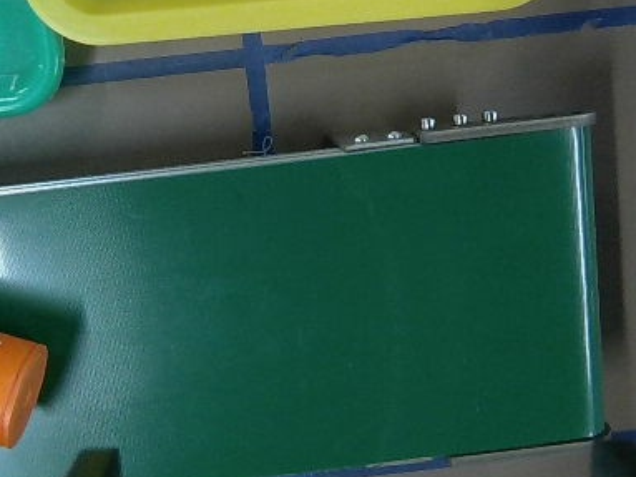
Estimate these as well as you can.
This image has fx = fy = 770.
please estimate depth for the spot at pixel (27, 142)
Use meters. Approximately 0.399 meters.
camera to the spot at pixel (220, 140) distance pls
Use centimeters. I'd estimate 40.6 centimeters.
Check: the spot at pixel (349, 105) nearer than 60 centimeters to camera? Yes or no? Yes.
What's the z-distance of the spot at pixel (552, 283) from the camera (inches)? It's about 14.2 inches away.
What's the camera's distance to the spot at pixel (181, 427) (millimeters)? About 367 millimeters.
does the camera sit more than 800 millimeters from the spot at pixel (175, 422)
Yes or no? No.
